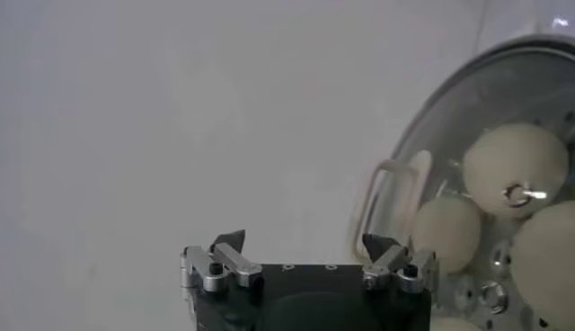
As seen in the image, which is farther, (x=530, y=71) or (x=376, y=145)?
(x=376, y=145)

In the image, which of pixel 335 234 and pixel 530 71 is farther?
pixel 335 234

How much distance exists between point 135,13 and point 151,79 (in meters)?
0.146

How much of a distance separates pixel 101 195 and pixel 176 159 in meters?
0.152

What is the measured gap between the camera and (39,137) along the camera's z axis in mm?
552

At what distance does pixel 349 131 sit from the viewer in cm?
63.8

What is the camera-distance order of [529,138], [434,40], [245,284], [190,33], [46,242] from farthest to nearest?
[434,40], [190,33], [46,242], [529,138], [245,284]

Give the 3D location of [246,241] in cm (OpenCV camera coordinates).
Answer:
(-8.2, 14.4, 57.3)

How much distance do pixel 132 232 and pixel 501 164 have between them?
22.53 inches

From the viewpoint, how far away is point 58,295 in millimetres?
515

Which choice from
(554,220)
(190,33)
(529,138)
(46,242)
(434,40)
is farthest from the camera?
(434,40)

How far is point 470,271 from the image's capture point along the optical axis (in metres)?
0.266

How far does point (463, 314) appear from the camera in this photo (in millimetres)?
259

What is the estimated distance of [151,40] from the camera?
23.73 inches

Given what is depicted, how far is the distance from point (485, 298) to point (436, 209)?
8.2 centimetres

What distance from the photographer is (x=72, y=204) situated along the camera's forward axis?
1.784 feet

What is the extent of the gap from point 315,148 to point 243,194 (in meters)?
0.178

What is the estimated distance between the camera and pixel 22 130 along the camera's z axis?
1.803 feet

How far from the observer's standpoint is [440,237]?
27.2 cm

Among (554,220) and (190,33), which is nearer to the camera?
(554,220)

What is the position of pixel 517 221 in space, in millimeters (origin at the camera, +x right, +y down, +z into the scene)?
(185, 44, 237)

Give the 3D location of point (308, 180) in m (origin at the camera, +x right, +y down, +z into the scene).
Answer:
(0.040, 0.028, 0.609)

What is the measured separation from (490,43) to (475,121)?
1.783 feet
